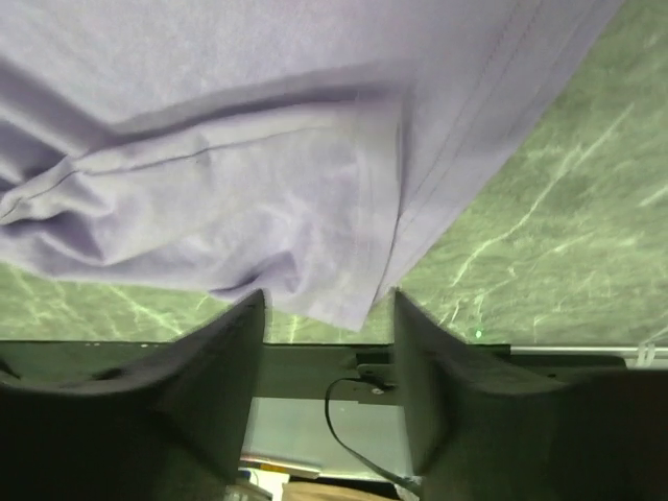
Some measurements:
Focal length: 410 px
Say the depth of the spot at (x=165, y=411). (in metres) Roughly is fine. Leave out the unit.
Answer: 0.07
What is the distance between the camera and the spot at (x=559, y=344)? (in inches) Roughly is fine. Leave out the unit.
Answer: 12
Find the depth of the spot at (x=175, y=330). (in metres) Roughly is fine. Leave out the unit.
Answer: 0.34
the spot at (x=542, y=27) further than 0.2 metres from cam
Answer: no
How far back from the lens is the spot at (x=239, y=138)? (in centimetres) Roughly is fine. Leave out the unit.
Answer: 18
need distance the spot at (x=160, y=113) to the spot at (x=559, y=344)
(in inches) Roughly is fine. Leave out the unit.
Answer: 12
